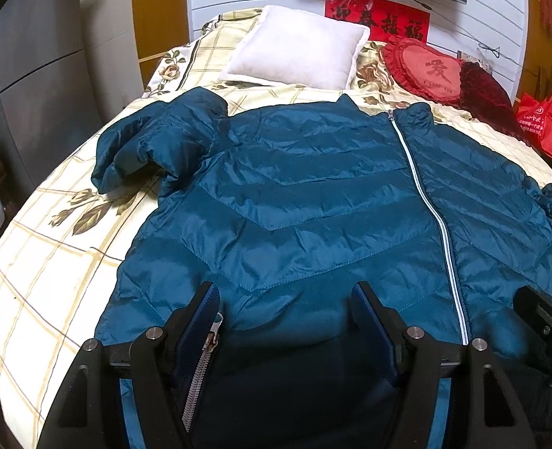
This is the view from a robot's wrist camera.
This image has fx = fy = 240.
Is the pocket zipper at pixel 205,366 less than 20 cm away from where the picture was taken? yes
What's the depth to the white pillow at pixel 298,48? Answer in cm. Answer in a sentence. The white pillow at pixel 298,48 lies at roughly 57.4 cm from the camera.
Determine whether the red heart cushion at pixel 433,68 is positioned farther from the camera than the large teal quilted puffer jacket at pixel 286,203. yes
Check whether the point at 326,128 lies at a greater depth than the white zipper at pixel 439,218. yes
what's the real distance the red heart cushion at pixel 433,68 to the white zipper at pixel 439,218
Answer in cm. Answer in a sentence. The distance separating the red heart cushion at pixel 433,68 and the white zipper at pixel 439,218 is roughly 97.8 cm.
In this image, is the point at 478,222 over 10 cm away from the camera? yes
